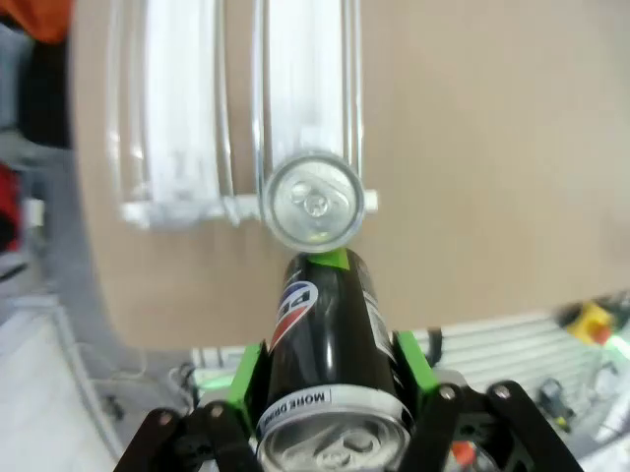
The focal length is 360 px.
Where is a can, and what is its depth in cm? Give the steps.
Position in the image: (313, 201)
Opposite edges: (264, 203), (364, 203)
Size in pixels = 364 − 264 = 100 px
True size ≈ 5.4 cm
Depth = focal length × true size ÷ size in pixels = 360 × 5.4 ÷ 100 = 19.4 cm
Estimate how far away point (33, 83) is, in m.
0.673
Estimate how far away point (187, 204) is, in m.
0.321
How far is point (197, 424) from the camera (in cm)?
10.1
